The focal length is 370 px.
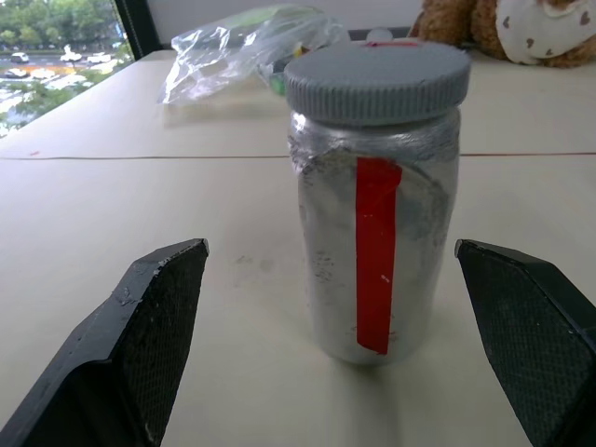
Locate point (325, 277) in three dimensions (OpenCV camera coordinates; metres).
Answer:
(0.008, 0.015, 0.103)

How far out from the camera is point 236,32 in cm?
38.3

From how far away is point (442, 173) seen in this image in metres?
0.078

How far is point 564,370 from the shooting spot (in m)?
0.061

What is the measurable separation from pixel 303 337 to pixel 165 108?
28.8 centimetres

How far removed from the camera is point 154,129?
0.307 m

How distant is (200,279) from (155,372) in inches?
1.19

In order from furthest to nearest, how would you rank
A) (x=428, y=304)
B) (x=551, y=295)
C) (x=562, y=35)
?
(x=562, y=35), (x=428, y=304), (x=551, y=295)

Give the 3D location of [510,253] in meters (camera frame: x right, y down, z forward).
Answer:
(0.048, 0.007, 0.081)

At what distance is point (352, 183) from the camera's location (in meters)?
0.081

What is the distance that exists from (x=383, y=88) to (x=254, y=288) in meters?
0.105

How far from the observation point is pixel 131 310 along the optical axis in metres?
0.062

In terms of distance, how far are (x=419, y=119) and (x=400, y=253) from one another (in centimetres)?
3.4

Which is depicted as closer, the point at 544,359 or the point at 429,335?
the point at 544,359

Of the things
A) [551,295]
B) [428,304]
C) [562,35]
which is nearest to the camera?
[551,295]

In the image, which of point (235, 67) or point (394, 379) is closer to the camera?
point (394, 379)

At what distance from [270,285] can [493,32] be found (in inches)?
13.91

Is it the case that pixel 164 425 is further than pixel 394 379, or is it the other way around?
pixel 394 379

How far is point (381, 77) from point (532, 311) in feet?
0.173

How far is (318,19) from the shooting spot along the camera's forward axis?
12.96 inches

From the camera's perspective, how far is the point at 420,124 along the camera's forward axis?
0.241 feet

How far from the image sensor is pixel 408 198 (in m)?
0.081

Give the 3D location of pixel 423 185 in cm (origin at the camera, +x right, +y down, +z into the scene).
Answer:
(2.7, -0.8, 7.9)
